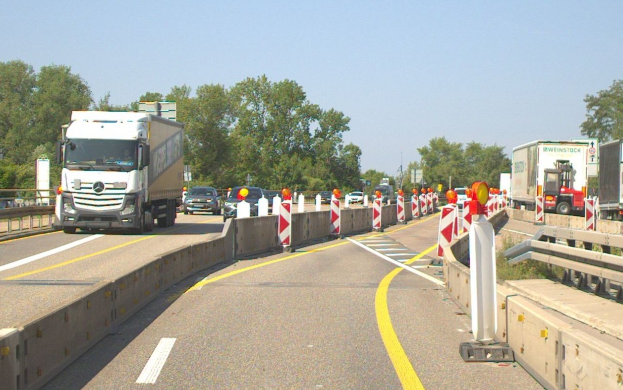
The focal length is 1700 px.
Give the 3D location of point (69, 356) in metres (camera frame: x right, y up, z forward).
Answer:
(-1.88, -1.24, 13.15)

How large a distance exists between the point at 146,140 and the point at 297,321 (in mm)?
37679

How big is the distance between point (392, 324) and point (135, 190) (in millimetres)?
35695

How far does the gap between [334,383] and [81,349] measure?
2.24 meters

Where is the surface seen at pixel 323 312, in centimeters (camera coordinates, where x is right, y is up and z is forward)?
(14, -138, 2007)

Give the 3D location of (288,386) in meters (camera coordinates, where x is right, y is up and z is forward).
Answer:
(-0.18, -1.45, 12.93)

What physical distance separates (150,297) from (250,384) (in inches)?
268

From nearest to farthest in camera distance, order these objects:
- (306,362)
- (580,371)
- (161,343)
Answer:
(580,371) → (306,362) → (161,343)

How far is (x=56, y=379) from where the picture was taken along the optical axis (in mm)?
12530

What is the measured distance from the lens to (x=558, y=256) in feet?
84.2

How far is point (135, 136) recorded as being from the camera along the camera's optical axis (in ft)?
177

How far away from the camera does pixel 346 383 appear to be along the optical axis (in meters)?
13.0

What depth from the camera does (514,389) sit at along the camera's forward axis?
12.7m

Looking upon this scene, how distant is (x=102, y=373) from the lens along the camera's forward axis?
13.6m

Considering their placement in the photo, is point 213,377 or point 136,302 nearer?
point 213,377

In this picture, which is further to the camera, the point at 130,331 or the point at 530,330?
the point at 130,331

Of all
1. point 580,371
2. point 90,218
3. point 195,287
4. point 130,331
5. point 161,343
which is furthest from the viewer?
point 90,218

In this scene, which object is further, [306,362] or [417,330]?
[417,330]

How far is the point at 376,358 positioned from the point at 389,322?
4.01 metres

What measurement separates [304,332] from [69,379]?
477cm

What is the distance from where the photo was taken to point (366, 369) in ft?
45.5

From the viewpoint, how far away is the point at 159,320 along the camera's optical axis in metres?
18.8

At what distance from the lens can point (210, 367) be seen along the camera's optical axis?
14.0 meters
